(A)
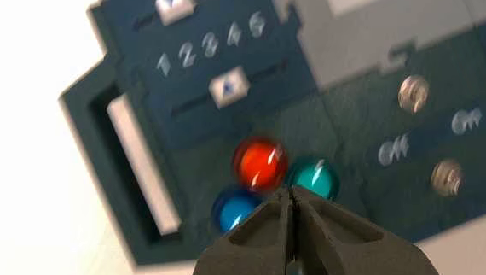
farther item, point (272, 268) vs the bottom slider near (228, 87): The bottom slider near (228, 87)
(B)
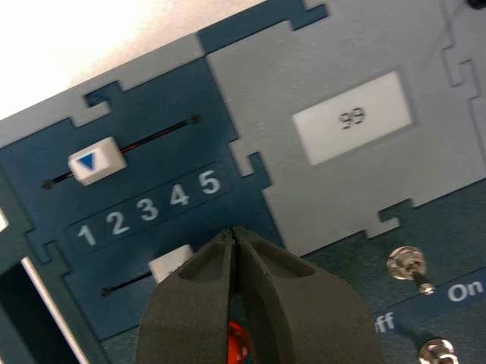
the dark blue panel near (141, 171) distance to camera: 13.7 cm
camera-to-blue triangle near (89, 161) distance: 12.1 cm
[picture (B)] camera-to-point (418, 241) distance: 16.1 cm
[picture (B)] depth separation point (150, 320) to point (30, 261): 6.8 cm
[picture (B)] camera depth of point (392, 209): 15.6 cm
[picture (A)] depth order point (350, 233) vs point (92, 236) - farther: Point (92, 236)
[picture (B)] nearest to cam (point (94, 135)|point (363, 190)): Point (94, 135)
